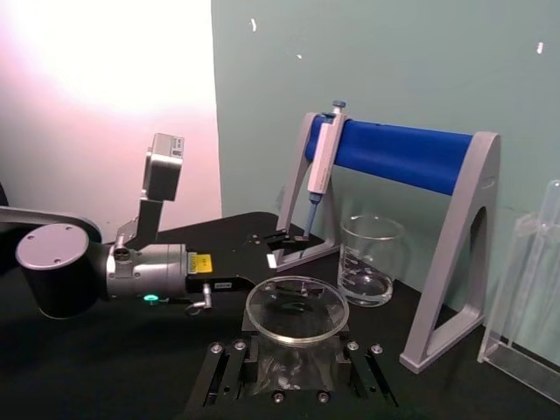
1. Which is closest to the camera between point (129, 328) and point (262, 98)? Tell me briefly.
Point (129, 328) is closest.
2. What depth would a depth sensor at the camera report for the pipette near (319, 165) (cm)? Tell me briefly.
That's 50.6 cm.
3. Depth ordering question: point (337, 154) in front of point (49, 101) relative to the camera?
yes
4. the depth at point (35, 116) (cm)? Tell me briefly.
The camera is 82.5 cm from point (35, 116).
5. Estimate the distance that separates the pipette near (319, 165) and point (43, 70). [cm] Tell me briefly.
They're about 73.2 cm apart.
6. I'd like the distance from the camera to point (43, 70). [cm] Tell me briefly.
Depth: 80.4 cm.
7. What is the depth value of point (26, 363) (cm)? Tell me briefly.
Its depth is about 40.8 cm.
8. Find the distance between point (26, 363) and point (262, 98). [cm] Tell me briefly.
Around 67.7 cm, point to point.
